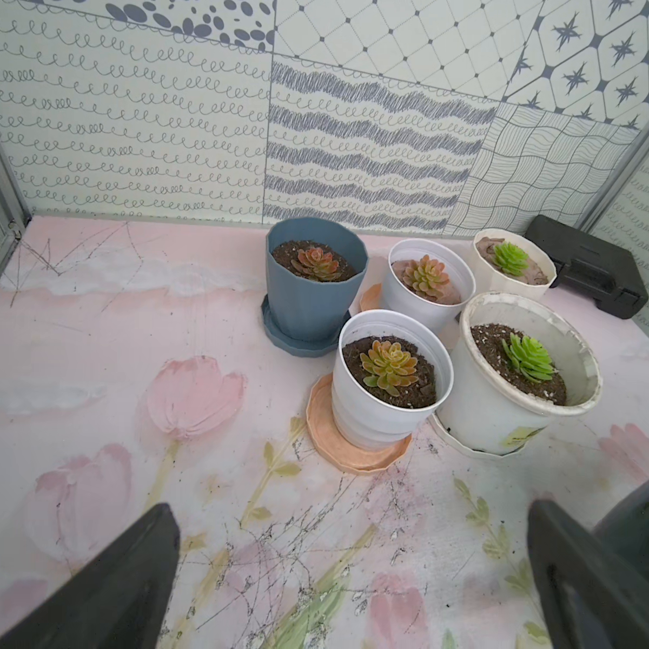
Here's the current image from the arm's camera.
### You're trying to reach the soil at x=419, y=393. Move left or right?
right

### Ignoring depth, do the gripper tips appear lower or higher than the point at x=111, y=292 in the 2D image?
lower

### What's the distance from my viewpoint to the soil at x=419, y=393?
40.0 cm

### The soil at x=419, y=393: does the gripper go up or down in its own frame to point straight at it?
down

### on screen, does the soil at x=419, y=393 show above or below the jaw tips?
above

